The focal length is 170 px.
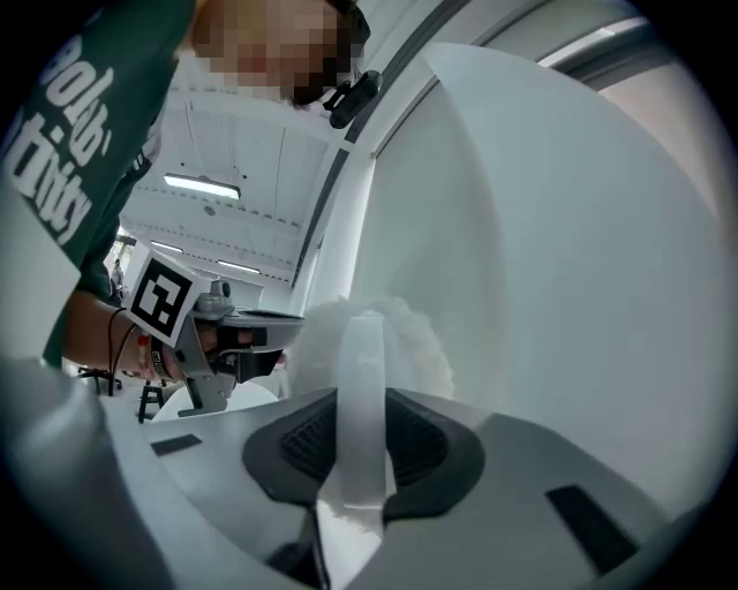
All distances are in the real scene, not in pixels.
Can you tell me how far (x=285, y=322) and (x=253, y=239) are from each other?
3981 millimetres

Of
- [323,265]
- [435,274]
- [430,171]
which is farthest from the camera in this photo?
[323,265]

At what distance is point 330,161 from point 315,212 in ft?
2.775

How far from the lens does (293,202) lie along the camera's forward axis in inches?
85.15

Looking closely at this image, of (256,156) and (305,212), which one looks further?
(305,212)

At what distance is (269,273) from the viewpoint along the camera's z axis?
4953mm

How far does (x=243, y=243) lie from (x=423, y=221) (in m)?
4.264

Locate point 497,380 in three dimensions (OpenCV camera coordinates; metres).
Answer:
(0.179, 0.116, 0.197)

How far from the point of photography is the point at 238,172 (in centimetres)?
159.7

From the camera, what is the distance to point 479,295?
260mm

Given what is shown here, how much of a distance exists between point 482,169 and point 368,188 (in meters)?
0.978

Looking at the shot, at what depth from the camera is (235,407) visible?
0.889 meters

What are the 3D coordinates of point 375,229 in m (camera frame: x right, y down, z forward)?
(0.028, -0.315, 0.772)

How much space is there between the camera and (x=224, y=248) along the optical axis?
3.454m

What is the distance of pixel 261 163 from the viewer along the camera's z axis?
59.92 inches

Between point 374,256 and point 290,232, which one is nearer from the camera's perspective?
point 374,256

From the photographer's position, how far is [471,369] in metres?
0.239
